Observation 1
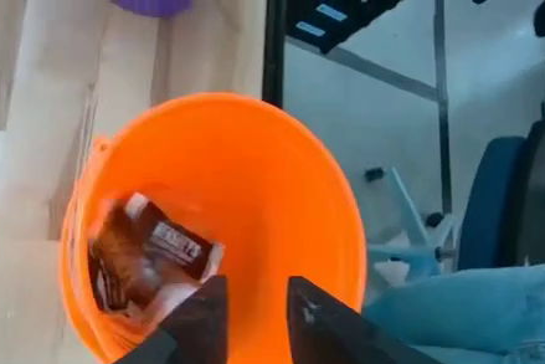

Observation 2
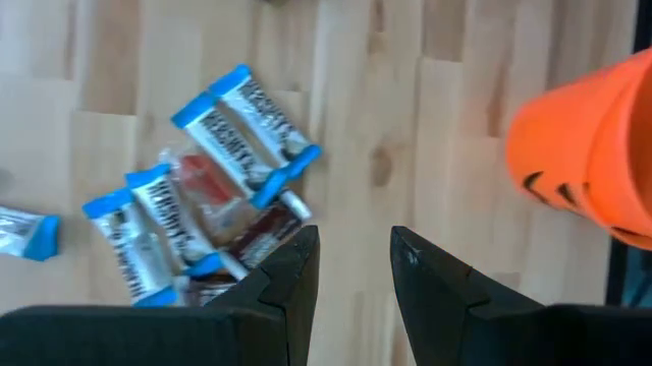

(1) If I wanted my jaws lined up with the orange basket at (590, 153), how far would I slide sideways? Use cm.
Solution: Right: 15.6 cm.
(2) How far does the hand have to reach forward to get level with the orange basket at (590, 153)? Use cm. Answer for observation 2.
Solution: 10.6 cm.
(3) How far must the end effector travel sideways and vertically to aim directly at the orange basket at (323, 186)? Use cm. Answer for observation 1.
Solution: Right: 4.2 cm and up: 0.2 cm.
